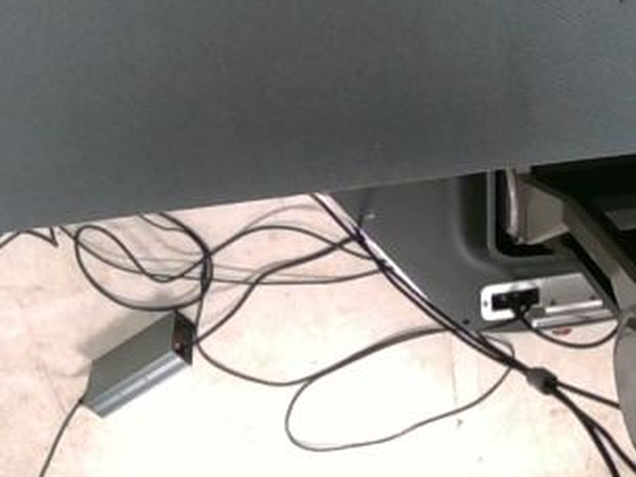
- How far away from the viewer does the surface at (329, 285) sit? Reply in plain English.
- Relative to the camera, the surface at (329, 285) sits at a depth of 1.39 metres.
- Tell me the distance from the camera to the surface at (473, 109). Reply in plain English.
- Judging by eye, the surface at (473, 109) is 0.20 metres from the camera.
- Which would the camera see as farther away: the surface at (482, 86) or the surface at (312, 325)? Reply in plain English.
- Of the surface at (482, 86) and the surface at (312, 325), the more distant from the viewpoint is the surface at (312, 325).
